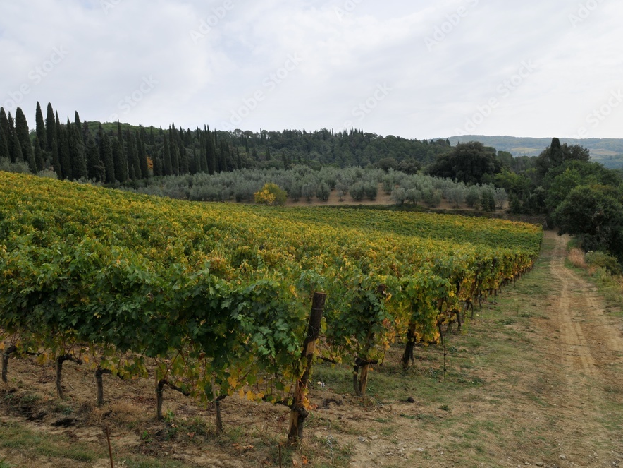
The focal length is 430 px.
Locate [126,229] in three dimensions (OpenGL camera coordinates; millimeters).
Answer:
(-6123, 137, -14184)

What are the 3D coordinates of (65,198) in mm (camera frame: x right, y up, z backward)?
(-10473, 1494, -18170)

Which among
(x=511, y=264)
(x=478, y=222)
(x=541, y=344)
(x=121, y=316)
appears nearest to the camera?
(x=121, y=316)

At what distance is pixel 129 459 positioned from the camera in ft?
15.1

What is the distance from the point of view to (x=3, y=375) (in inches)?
240

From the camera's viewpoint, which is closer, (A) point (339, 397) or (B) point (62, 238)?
(A) point (339, 397)

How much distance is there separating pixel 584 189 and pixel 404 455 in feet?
163

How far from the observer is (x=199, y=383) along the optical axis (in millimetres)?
5194

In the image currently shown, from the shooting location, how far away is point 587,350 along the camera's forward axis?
36.9 ft

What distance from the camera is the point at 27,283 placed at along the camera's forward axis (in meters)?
5.77

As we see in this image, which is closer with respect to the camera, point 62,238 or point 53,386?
point 53,386

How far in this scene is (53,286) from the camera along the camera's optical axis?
5.60 meters

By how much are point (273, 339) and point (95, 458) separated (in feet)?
7.39

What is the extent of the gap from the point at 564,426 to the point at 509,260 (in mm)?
15676

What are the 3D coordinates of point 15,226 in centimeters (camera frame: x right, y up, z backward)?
(-838, 20, -1209)

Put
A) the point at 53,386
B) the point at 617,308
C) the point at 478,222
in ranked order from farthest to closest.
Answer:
the point at 478,222
the point at 617,308
the point at 53,386

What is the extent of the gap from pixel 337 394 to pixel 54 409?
4160 millimetres

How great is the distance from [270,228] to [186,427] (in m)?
14.1

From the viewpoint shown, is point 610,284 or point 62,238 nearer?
point 62,238

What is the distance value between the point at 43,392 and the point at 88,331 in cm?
158

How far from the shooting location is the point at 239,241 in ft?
46.6

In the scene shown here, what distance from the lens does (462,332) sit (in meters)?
12.4

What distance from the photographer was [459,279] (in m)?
11.9
